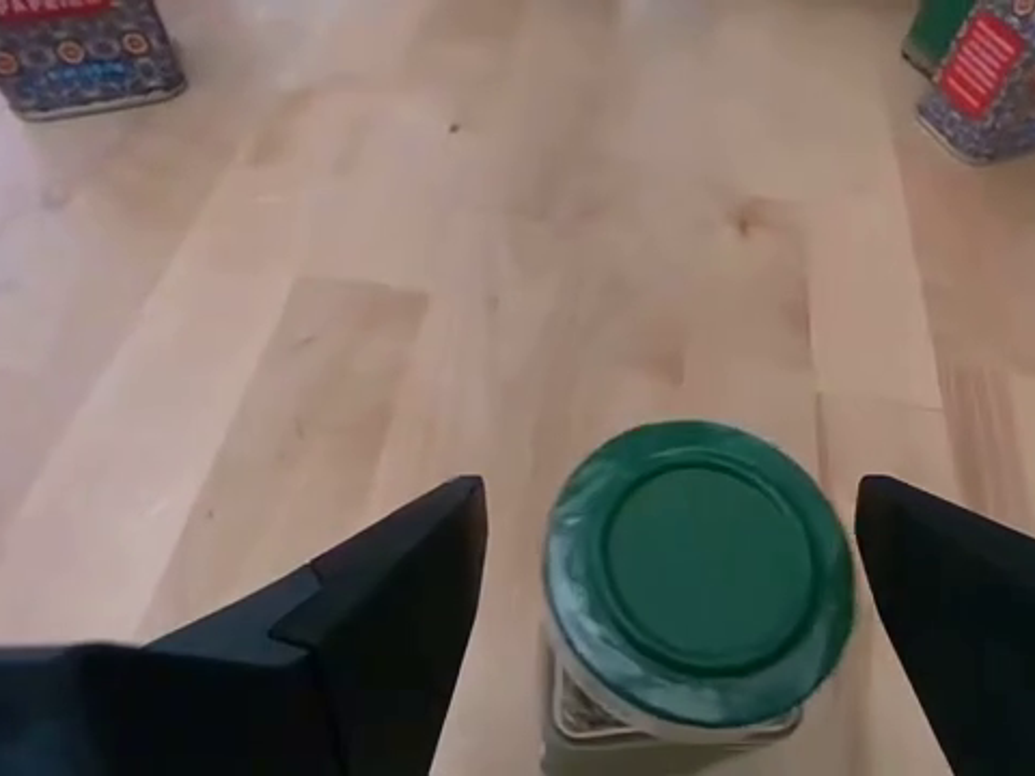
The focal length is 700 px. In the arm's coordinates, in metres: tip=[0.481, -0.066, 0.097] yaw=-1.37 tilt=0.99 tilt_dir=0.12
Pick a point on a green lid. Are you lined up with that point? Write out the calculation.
Green lid: pixel (699, 565)
Where the gripper would land, going straight down: (667, 516)
Gap right in the image: about 0.002 m
Gap up in the image: about -0.013 m
Image right, in the arm's axes = (cos(yaw), sin(yaw)) = (cos(-1.37), sin(-1.37)) = (0.199, -0.980)
Image up, in the arm's axes = (-sin(yaw), cos(yaw)) = (0.980, 0.199)
Move = gap right * image right + gap up * image up = 0.002 * (0.199, -0.980) + (-0.013) * (0.980, 0.199) = (-0.012, -0.005) m
New position = tip + move = (0.481, -0.066) + (-0.012, -0.005) = (0.469, -0.071) m
Length of the move = sqrt((-0.012)^2 + (-0.005)^2) = 0.013 m
Lined up (within 0.02 m)? 0.013 < 0.02, so yes
